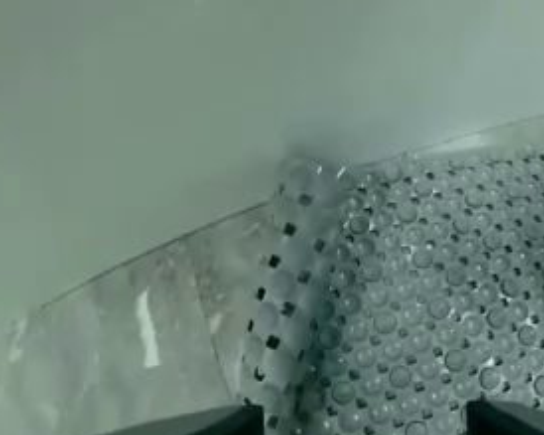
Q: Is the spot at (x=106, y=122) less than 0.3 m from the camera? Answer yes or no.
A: yes
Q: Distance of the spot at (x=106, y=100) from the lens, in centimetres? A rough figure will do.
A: 20 cm, roughly.
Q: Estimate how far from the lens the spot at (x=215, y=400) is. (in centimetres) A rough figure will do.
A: Somewhere near 26 cm.
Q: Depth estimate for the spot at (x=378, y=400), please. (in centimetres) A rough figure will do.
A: The depth is 22 cm.
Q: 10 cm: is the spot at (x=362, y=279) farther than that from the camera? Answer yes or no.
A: yes
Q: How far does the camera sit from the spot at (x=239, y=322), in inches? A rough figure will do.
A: The spot at (x=239, y=322) sits about 11 in away.
